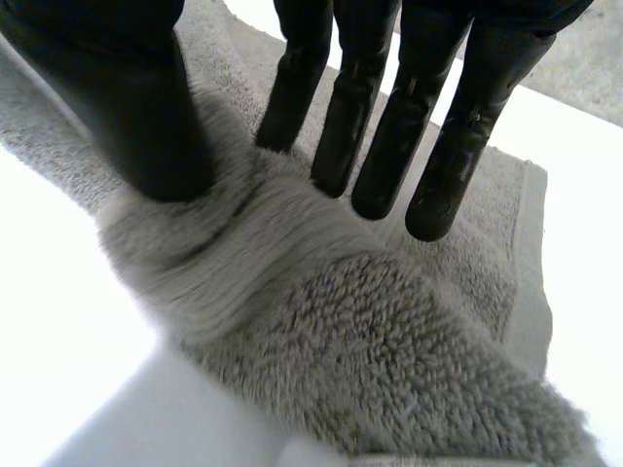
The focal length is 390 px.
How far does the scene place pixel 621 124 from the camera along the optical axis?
0.544 metres

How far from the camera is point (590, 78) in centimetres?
53.3

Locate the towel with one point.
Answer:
[370, 331]

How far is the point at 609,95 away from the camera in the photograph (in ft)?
1.752

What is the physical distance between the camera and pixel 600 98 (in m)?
0.540
